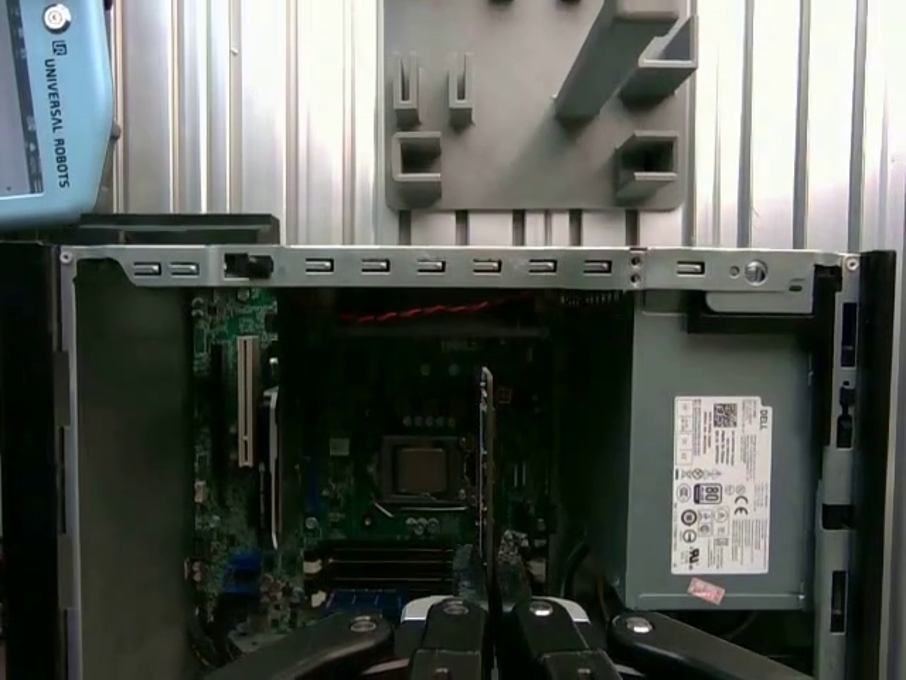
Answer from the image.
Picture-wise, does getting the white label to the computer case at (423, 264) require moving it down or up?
up
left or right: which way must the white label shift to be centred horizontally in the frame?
left
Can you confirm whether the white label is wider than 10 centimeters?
no
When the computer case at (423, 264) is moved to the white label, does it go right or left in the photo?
right
